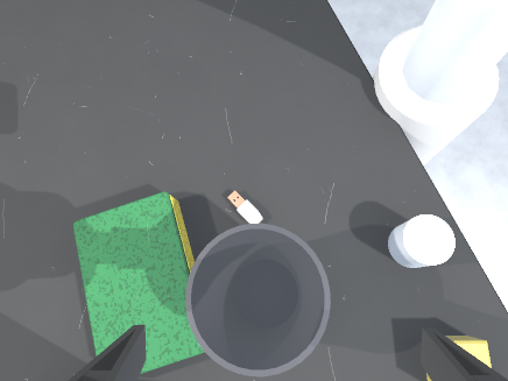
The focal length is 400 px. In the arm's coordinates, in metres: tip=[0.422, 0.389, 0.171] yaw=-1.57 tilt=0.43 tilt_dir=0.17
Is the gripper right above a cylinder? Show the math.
Cylinder: at (422, 241)
Going straight down, the gripper lands at: (285, 315)
Offset right in the picture ≈ 0.088 m
Offset up in the picture ≈ 0.048 m
Picture right, in the arm's axes = (cos(yaw), sin(yaw)) = (cos(-1.57), sin(-1.57)) = (0.001, -1.000)
Picture up, in the arm's axes = (-sin(yaw), cos(yaw)) = (1.000, 0.001)
Move = offset right × picture right + offset up × picture up = 0.088 × (0.001, -1.000) + 0.048 × (1.000, 0.001) = (0.048, -0.088) m
Goal = tip + move = (0.422, 0.389) + (0.048, -0.088) = (0.470, 0.301) m
Length of the move = √(0.048² + (-0.088)²) = 0.100 m
Lined up (within 0.02 m)? 0.100 ≥ 0.02, so no
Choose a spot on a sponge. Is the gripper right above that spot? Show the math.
Sponge: at (139, 276)
Going straight down, the gripper lands at: (285, 315)
Offset right in the picture ≈ -0.099 m
Offset up in the picture ≈ 0.025 m
Picture right, in the arm's axes = (cos(yaw), sin(yaw)) = (cos(-1.57), sin(-1.57)) = (0.001, -1.000)
Picture up, in the arm's axes = (-sin(yaw), cos(yaw)) = (1.000, 0.001)
Move = offset right × picture right + offset up × picture up = -0.099 × (0.001, -1.000) + 0.025 × (1.000, 0.001) = (0.025, 0.099) m
Goal = tip + move = (0.422, 0.389) + (0.025, 0.099) = (0.447, 0.488) m
Length of the move = √(0.025² + 0.099²) = 0.102 m
Lined up (within 0.02 m)? 0.102 ≥ 0.02, so no
